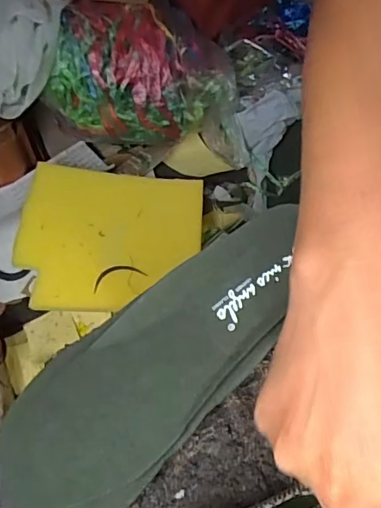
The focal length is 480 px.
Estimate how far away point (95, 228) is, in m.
0.736
